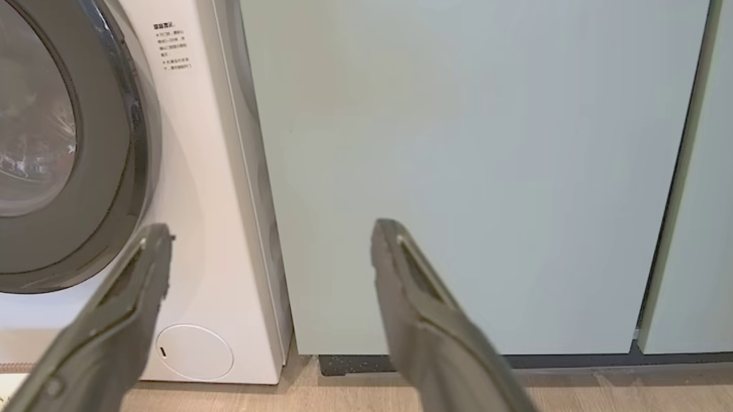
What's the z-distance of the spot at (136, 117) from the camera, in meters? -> 0.45 meters
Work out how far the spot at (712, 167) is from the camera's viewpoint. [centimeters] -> 54 centimeters
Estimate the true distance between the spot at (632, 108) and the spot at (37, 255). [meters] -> 0.66 meters
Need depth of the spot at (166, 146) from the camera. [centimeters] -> 50 centimeters
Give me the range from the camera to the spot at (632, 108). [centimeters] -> 51 centimeters
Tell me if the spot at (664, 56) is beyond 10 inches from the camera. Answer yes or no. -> yes
